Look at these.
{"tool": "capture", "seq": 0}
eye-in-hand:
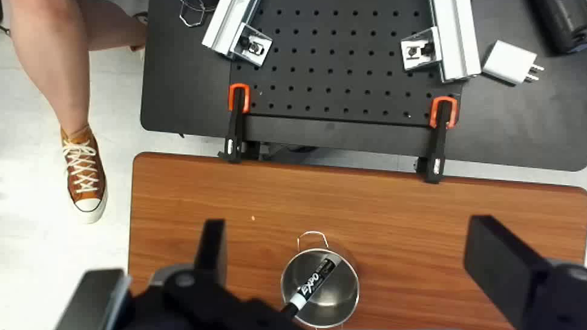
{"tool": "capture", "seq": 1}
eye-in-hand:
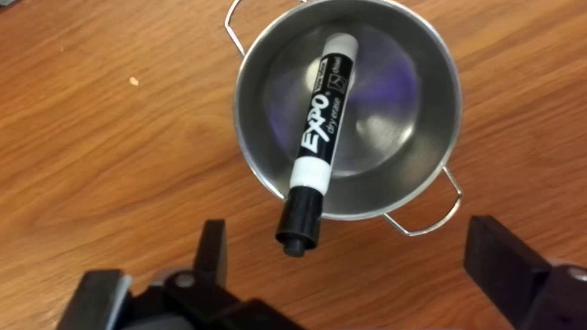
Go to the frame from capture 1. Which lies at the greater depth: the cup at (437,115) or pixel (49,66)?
It's pixel (49,66).
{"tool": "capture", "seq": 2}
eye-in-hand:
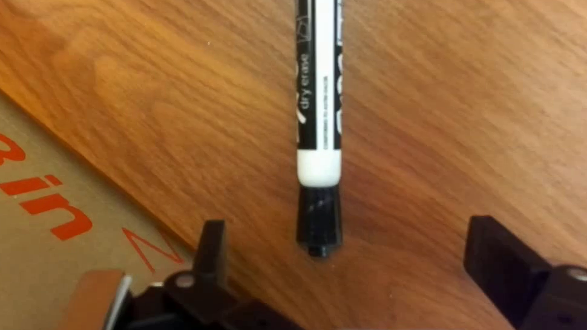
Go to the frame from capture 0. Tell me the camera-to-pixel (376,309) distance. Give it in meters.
Estimated at 0.596 m.
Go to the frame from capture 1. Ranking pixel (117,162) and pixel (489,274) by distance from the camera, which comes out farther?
Farther: pixel (117,162)
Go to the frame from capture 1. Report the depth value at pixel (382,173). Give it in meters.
I'd estimate 0.247 m.
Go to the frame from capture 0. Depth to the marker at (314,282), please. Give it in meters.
The camera is 0.564 m from the marker at (314,282).
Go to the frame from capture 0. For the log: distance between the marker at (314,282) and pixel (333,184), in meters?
Estimated: 0.132 m.
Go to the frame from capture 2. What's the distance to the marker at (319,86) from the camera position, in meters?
Estimated at 0.169 m.
